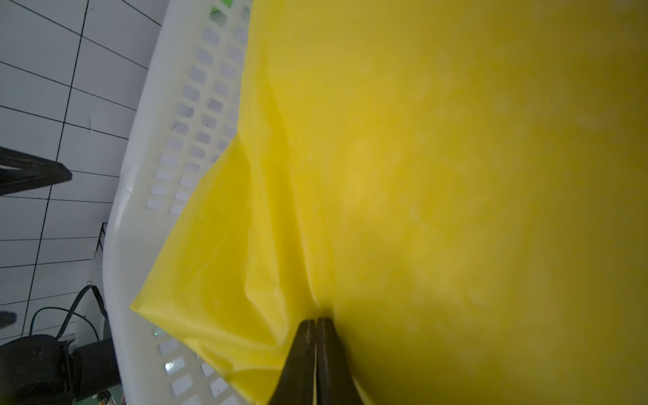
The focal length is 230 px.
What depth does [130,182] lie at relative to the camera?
0.147 m

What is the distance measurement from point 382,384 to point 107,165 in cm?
61.7

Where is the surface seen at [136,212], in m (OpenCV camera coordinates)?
(-0.122, 0.006, 0.154)

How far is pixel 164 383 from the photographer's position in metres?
0.114

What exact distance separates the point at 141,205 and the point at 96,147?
0.442 m

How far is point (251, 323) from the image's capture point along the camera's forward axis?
101 millimetres

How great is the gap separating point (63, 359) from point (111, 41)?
18.01 inches

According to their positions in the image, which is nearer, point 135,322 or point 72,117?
point 135,322

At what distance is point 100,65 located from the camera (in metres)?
0.400

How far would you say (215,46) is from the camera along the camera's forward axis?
0.126 metres

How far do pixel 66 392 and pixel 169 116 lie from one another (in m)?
0.339

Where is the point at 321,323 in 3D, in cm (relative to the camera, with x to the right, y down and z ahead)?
(0.2, 3.9, 7.8)

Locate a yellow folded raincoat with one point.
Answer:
(455,175)

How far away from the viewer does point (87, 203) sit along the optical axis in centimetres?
47.7

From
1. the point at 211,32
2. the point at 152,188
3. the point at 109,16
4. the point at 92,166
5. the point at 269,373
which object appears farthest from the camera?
the point at 92,166

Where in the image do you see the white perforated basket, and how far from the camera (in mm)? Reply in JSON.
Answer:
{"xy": [140, 158], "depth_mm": 140}

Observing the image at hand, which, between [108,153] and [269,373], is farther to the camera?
[108,153]

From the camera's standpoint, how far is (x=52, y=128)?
39.1 cm

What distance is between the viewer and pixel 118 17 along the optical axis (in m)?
0.390
